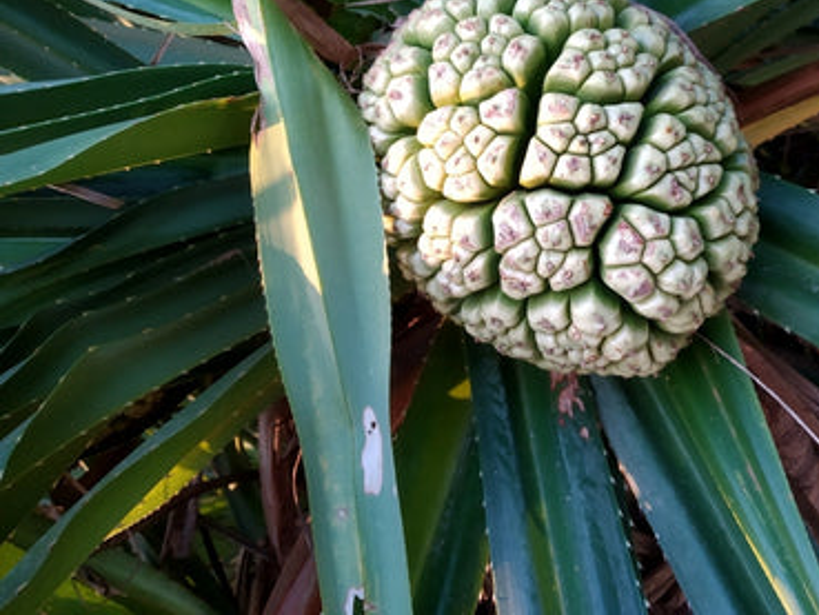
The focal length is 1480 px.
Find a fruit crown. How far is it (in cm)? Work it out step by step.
Location: (560, 174)
Edges: (422, 5), (693, 329)
Apparent size = √((693 - 422)² + (329 - 5)²) = 422 px
True size ≈ 17.5 cm
Distance = focal length × true size / apparent size = 1480 × 17.5 / 422 = 61.4 cm
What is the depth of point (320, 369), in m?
0.551
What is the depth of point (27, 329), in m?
0.669
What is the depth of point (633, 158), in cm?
61.0
